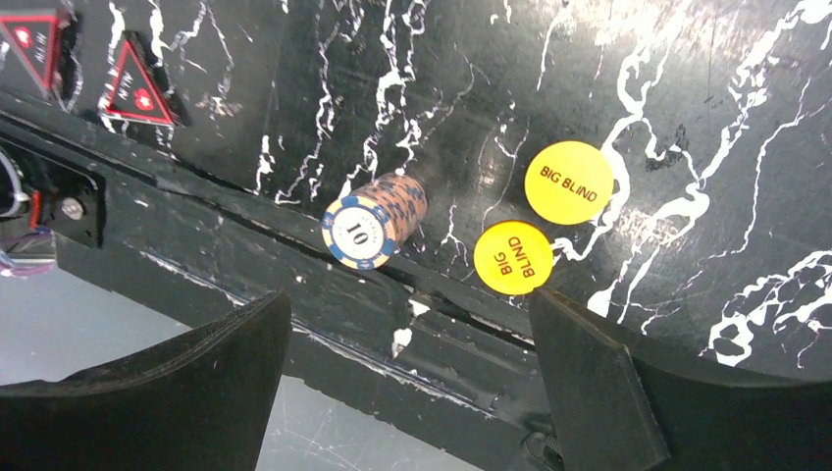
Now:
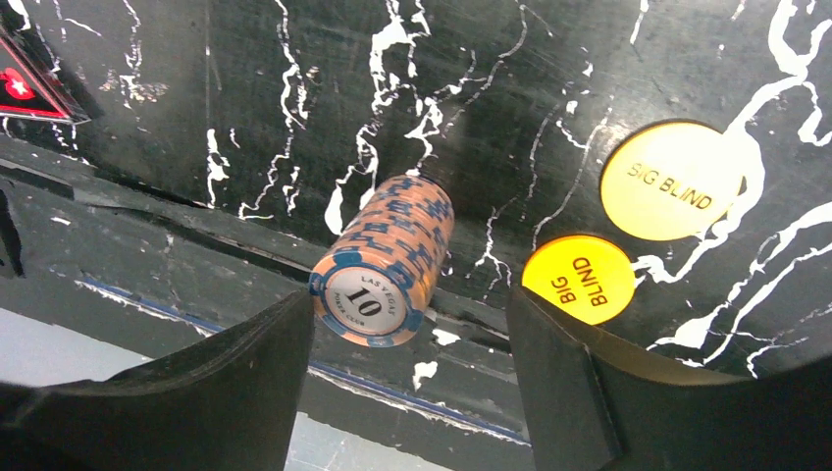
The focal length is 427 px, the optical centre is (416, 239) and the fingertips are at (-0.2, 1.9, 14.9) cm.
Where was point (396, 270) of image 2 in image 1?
[379, 209]
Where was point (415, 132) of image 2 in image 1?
[403, 143]
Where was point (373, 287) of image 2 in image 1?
[364, 223]
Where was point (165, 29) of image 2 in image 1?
[248, 69]
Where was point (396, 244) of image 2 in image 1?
[381, 198]
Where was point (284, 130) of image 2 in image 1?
[316, 138]
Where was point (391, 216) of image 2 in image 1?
[381, 186]
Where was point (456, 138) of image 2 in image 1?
[430, 148]
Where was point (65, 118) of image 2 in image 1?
[169, 123]
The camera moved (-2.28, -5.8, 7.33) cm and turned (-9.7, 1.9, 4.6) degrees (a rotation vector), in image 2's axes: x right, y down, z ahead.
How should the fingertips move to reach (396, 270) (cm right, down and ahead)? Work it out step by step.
Same point in image 1: (379, 209)
Lens distortion: small
Without the rotation = (379, 209) rotated by (9.7, -1.9, -4.6) degrees = (358, 138)
Disparity in y = 138 - 270 = -132 px
Pixels from centre = 138 - 239 = -101 px
Depth = (focal length * move down - pixels from centre * move ahead) / disparity = (427 * (-5.8) - (-101) * 7.33) / (-132) = (-2476.6 - (-740.33)) / (-132) = -1736.27 / (-132) = 13.2 cm
Right of the camera = (x - centre x) * depth / focal length = (396 - 416) * 13.2 / 427 = -0.6 cm
Down from the camera = (y - centre y) * depth / focal length = (270 - 239) * 13.2 / 427 = 1.0 cm
Offset = (right, down, depth) - fingertips = (-0.6, 1.0, 13.2) - (-0.2, 1.9, 14.9) = (-0.4, -0.9, -1.7) cm
Would closing now pinch that exact spot? no
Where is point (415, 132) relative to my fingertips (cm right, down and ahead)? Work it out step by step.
Same point in image 1: (403, 143)
Lens distortion: small
Without the rotation = (403, 143) rotated by (9.7, -1.9, -4.6) degrees = (377, 65)
Disparity in y = 65 - 132 = -67 px
Pixels from centre = 65 - 239 = -174 px
Depth = (focal length * move down - pixels from centre * move ahead) / disparity = (427 * (-5.8) - (-174) * 7.33) / (-67) = (-2476.6 - (-1275.42)) / (-67) = -1201.18 / (-67) = 17.9 cm
Right of the camera = (x - centre x) * depth / focal length = (415 - 416) * 17.9 / 427 = 0.0 cm
Down from the camera = (y - centre y) * depth / focal length = (132 - 239) * 17.9 / 427 = -4.5 cm
Offset = (right, down, depth) - fingertips = (0.0, -4.5, 17.9) - (-0.2, 1.9, 14.9) = (0.2, -6.4, 3.0) cm
Would closing now pinch that exact spot? no
